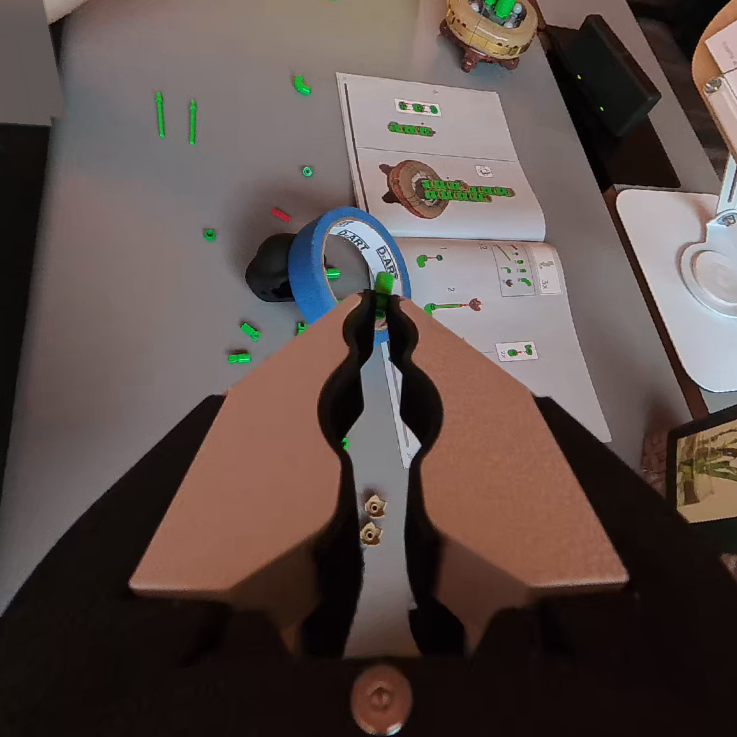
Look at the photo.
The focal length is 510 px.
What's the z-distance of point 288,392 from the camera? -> around 98 millimeters
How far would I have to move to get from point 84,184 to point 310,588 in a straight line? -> around 408 millimeters
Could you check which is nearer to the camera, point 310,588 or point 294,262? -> point 310,588
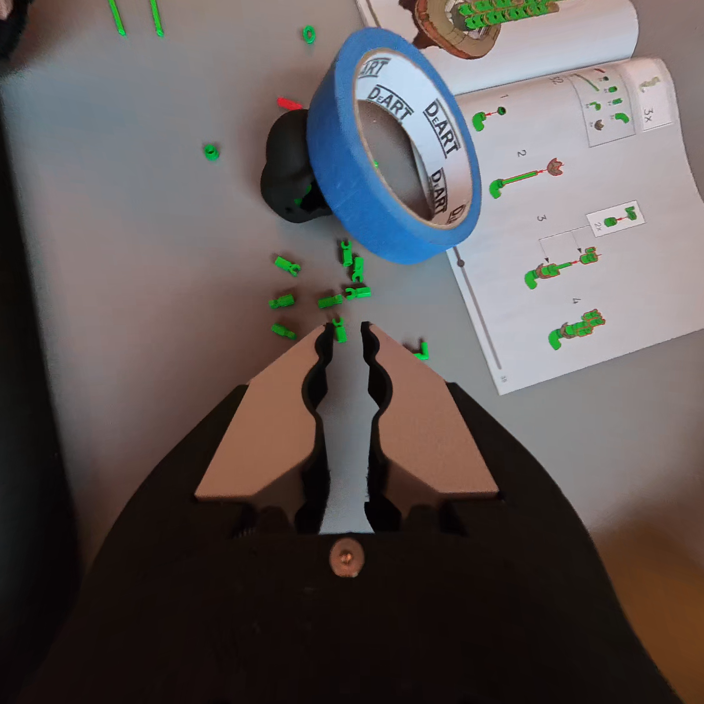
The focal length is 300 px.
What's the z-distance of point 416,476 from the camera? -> around 67 millimeters
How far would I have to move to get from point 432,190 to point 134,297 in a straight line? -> around 186 millimeters
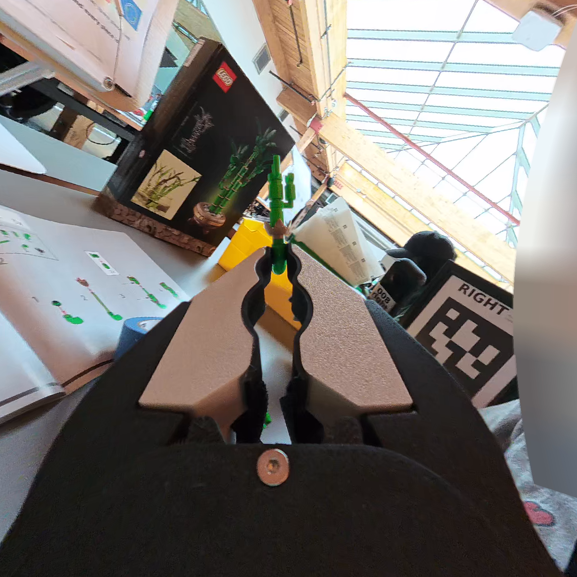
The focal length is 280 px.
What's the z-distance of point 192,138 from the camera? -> around 361 millimeters
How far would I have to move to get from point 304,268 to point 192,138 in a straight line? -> around 345 millimeters
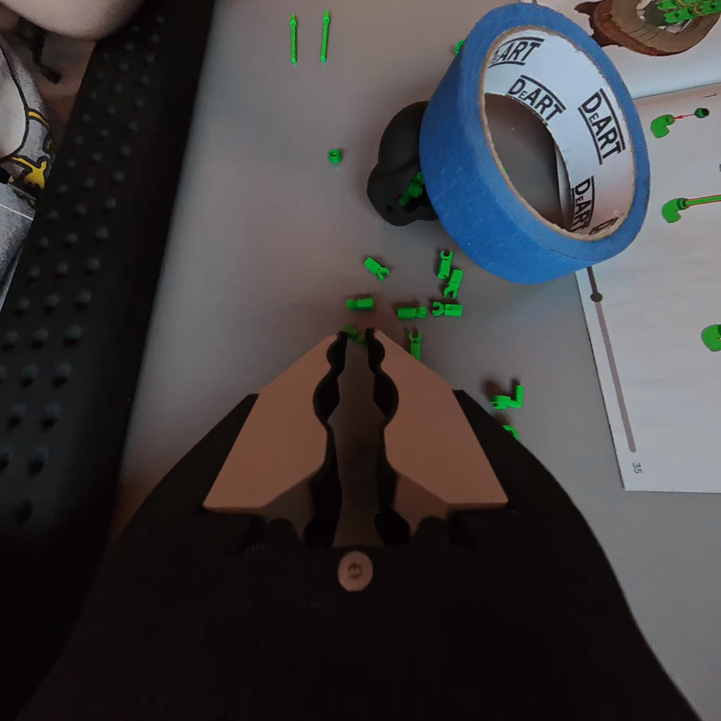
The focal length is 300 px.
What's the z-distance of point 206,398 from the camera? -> around 164 millimeters
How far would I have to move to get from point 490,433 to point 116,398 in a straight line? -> around 186 millimeters
